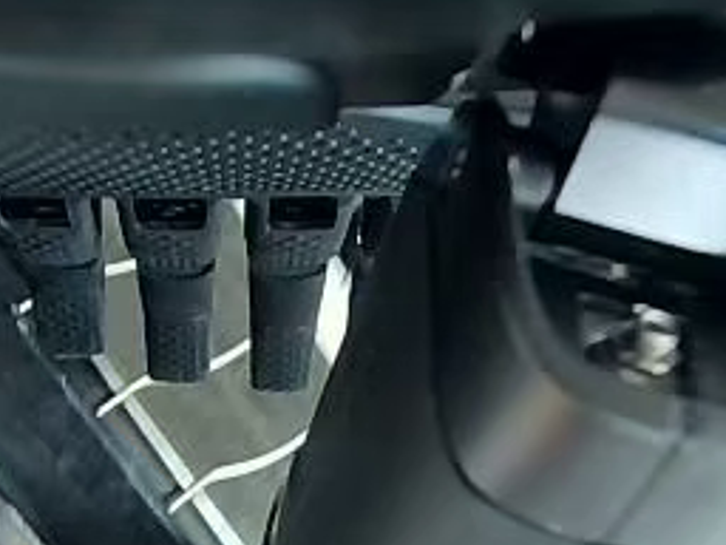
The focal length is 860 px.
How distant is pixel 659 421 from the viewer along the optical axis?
0.055m

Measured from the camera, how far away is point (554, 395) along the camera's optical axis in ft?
0.179

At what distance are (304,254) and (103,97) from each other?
8.1 centimetres

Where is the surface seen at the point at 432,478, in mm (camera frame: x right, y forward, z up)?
(5, 62, -15)

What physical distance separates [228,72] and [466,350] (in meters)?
0.025

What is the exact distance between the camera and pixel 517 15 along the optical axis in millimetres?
56

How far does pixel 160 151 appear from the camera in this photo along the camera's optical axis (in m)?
0.086

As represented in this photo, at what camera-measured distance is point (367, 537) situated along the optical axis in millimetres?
69

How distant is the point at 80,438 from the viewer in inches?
4.69

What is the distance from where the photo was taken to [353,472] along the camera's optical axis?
69 millimetres

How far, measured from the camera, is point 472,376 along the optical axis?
5.8 centimetres

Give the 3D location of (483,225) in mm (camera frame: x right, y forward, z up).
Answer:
(8, 60, 3)

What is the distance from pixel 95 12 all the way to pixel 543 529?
0.045 metres

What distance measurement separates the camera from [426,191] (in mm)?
66

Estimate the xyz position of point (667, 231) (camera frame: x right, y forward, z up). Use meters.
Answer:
(0.020, 0.062, 0.003)

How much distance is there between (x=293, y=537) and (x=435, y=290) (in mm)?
31
